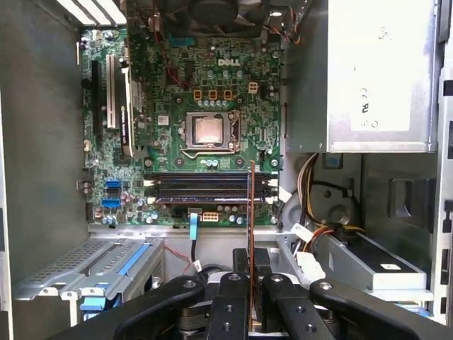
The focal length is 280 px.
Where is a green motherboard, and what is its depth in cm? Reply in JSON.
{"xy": [203, 98], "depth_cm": 34.5}
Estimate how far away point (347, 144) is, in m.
0.206
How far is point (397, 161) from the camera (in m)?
0.270
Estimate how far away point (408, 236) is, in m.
0.244
